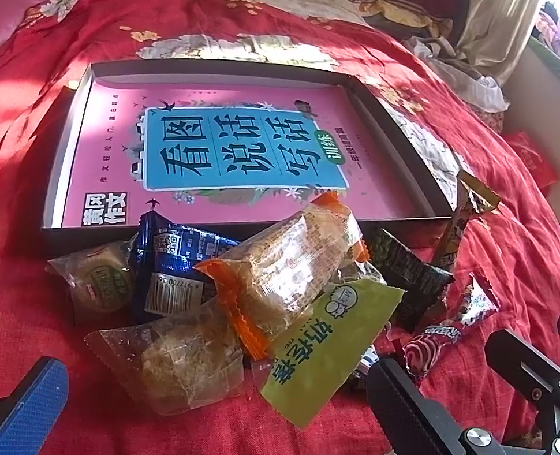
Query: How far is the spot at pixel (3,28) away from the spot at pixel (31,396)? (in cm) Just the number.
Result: 54
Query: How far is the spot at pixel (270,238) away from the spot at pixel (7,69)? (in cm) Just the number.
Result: 38
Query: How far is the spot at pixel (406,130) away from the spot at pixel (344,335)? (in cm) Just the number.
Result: 30
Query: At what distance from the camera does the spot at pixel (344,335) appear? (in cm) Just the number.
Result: 16
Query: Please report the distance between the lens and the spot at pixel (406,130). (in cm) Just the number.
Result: 39
